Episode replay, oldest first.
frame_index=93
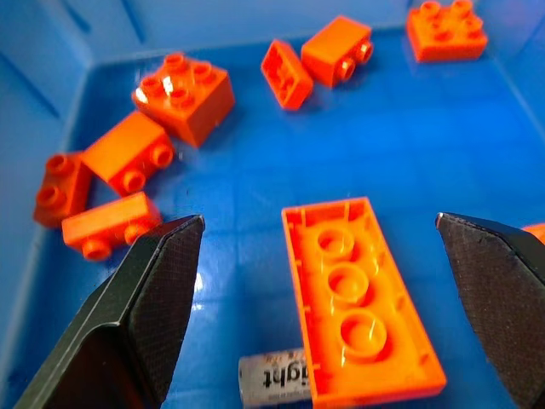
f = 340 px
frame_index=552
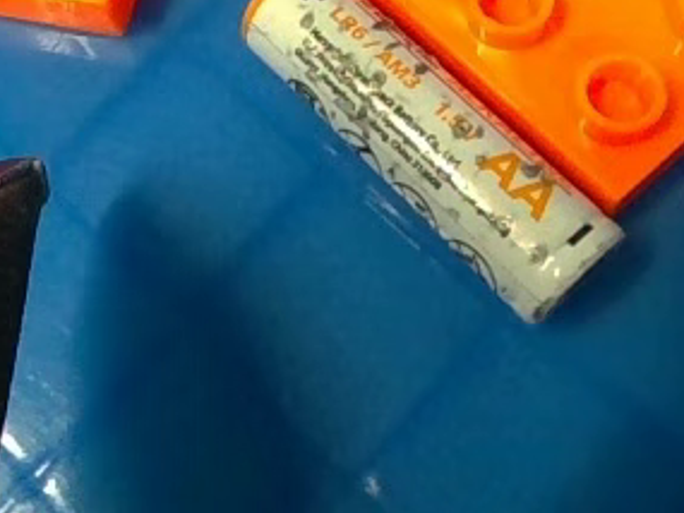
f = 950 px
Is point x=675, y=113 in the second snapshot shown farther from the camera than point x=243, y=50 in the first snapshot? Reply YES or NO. NO.
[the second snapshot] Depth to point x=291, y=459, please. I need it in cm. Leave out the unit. 10.5
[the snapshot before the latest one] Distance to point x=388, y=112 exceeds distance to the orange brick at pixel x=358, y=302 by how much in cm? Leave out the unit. 5.3
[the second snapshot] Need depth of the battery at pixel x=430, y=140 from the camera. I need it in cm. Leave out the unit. 10.3
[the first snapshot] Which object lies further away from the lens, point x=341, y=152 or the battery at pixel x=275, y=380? point x=341, y=152
